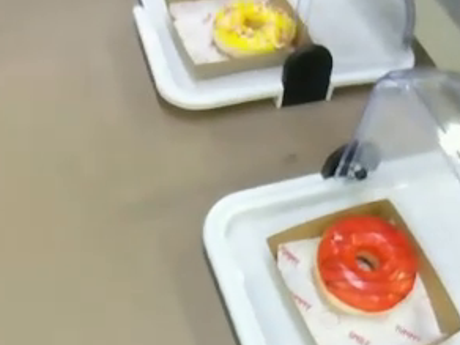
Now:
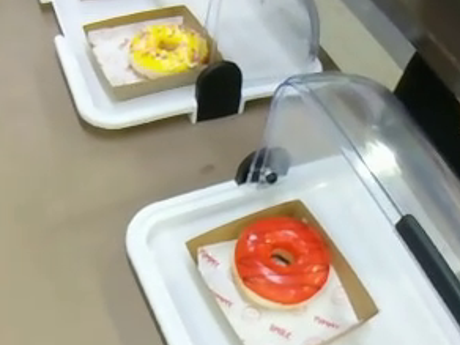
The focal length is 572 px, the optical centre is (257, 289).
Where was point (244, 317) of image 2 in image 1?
[323, 321]
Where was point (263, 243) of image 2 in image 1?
[349, 244]
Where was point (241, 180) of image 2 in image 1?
[328, 174]
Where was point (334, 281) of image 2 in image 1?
[420, 290]
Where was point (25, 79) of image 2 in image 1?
[101, 51]
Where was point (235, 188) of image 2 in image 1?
[321, 182]
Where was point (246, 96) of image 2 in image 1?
[335, 83]
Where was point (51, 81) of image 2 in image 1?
[128, 54]
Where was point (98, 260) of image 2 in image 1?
[171, 250]
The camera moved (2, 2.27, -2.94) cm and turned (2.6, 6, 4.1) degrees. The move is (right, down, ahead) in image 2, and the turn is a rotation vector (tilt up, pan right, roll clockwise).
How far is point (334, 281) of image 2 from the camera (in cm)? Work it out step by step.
Same point in image 1: (420, 290)
Lens distortion: too large to triangulate
Estimated depth ≈ 53.5 cm
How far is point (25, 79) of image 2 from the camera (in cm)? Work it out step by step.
Same point in image 1: (101, 51)
Lens distortion: too large to triangulate
Estimated depth ≈ 63.1 cm
